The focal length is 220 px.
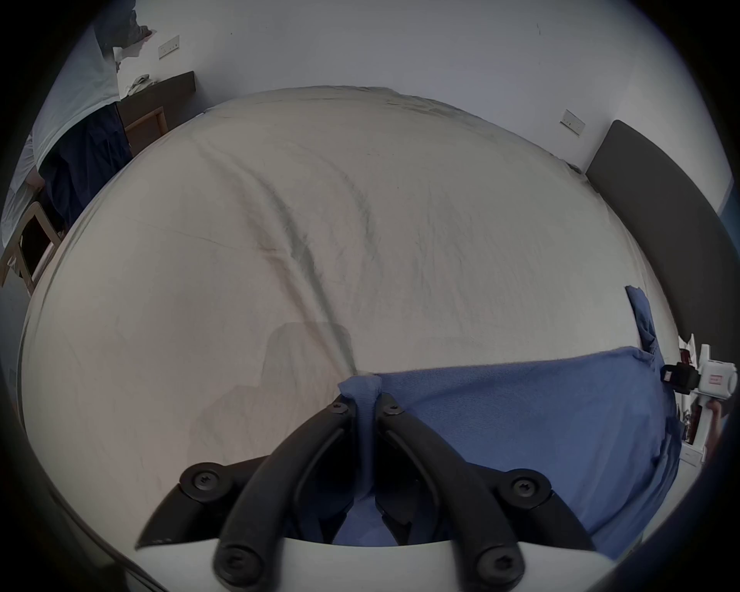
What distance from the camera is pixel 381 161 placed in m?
0.25

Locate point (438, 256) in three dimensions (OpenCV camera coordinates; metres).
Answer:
(0.055, -0.032, 0.170)

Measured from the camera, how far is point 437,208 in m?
0.21

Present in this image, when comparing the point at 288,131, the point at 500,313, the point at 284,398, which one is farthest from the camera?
the point at 288,131

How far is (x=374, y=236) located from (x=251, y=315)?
10.9 cm

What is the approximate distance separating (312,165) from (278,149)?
84 millimetres

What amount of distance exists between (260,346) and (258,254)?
0.237ft

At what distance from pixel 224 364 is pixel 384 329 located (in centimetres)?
10.0

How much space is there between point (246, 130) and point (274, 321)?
0.43 metres

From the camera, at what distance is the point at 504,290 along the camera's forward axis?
0.16 metres

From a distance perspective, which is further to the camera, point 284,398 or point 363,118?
point 363,118

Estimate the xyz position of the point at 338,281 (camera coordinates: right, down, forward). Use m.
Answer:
(-0.021, -0.010, 0.145)

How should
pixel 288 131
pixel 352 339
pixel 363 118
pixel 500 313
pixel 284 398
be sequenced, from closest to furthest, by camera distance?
1. pixel 284 398
2. pixel 352 339
3. pixel 500 313
4. pixel 288 131
5. pixel 363 118

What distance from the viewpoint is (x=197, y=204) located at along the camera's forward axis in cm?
17.5

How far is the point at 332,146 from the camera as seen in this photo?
265mm

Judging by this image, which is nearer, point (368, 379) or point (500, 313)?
point (368, 379)

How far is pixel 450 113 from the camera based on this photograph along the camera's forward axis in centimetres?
59.2

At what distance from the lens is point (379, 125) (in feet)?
1.16

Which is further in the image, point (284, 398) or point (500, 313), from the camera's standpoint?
point (500, 313)

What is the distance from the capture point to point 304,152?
246mm

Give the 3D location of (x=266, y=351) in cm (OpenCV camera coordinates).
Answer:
(-6.0, 3.1, 11.5)

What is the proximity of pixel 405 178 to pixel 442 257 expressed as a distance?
124mm

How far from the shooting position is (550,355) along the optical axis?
0.14m
